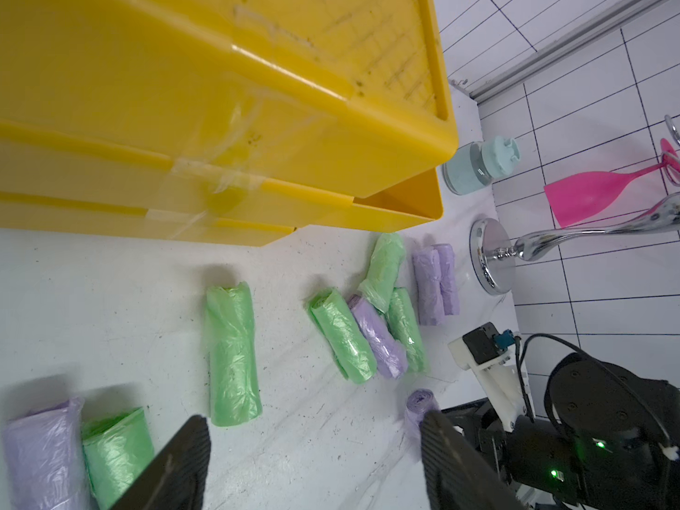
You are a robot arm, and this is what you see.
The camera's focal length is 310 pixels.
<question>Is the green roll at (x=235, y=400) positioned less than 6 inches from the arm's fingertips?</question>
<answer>no</answer>
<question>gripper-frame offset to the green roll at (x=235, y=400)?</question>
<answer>left 2.3 inches, down 5.1 inches, forward 4.4 inches</answer>
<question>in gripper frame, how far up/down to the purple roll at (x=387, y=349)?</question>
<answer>down 7.3 inches</answer>
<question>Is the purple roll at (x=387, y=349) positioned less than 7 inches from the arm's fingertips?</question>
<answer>no</answer>
